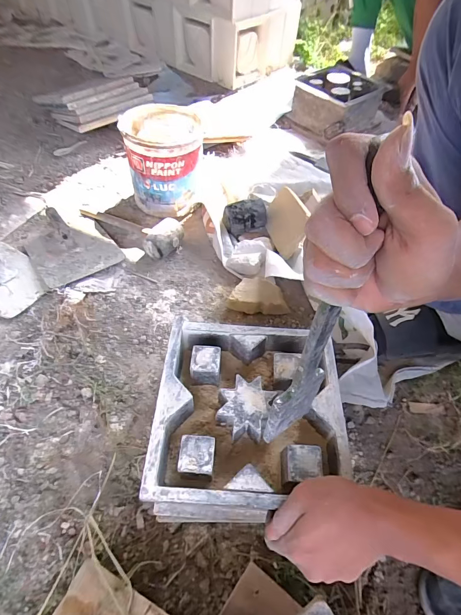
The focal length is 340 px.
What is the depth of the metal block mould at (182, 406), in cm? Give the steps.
Endpoints: (143, 471), (352, 471)
True size ≈ 27.1 cm
Apparent size = 352 − 143 = 209 px
Depth = focal length × true size ÷ apparent size = 340 × 27.1 ÷ 209 = 44.1 cm
